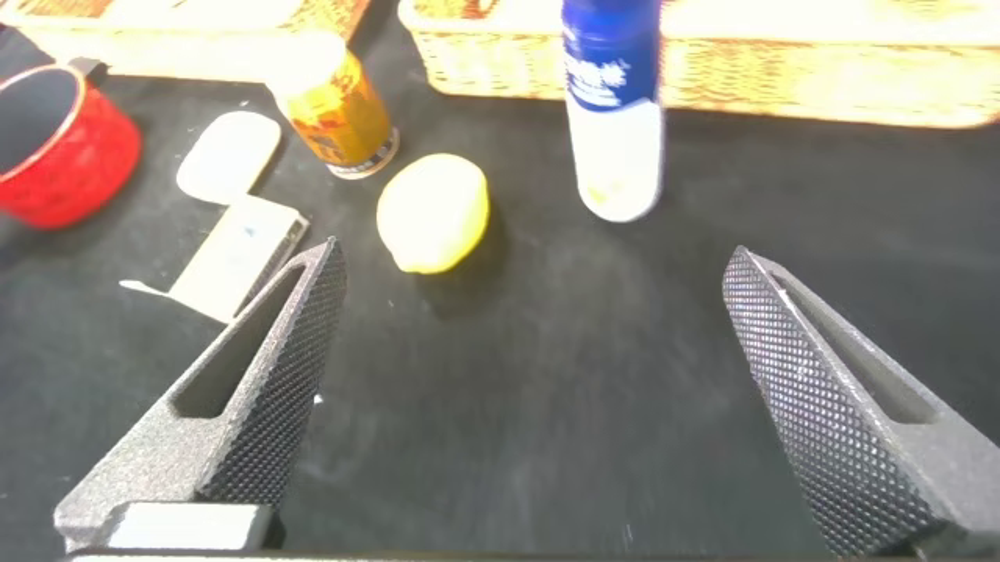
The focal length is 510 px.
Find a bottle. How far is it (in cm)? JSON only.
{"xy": [610, 25], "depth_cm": 21.0}
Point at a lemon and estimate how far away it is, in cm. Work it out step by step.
Location: (432, 217)
Opposite edges: (383, 240), (486, 188)
Size in the image = sqrt((486 - 383)^2 + (240 - 188)^2) = 115 px
Real size: about 7.5 cm
Depth = focal length * real size / size in the image = 510 * 7.5 / 115 = 33.3 cm
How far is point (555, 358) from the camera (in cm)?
30.7
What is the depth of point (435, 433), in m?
0.307
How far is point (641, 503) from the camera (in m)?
0.263
